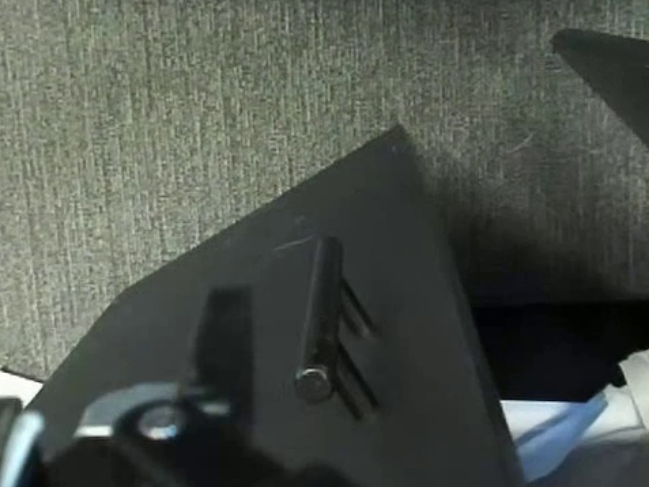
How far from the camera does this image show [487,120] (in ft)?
3.260

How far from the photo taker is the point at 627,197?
100.7 centimetres

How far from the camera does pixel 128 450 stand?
0.364 feet

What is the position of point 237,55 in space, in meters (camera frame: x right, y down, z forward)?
(-0.086, -0.188, 0.991)

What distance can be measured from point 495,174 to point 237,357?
0.897 m

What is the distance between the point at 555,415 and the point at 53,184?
56.7 centimetres

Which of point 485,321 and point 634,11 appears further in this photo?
point 485,321

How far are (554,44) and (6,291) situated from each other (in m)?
0.615

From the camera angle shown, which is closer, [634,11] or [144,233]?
[634,11]

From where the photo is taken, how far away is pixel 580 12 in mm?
959

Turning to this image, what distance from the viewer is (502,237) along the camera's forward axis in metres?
1.025

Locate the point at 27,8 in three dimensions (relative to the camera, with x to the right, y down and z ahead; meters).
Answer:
(-0.292, -0.232, 0.991)

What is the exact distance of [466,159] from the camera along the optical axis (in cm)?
100.5

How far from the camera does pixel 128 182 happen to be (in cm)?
103.0

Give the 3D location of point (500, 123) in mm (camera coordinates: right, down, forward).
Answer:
(177, -121, 994)

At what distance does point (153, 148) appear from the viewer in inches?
40.14

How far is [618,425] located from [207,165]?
19.48 inches

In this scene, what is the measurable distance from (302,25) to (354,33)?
0.052 m

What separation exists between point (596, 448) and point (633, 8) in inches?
17.15

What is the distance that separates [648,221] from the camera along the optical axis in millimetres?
1012
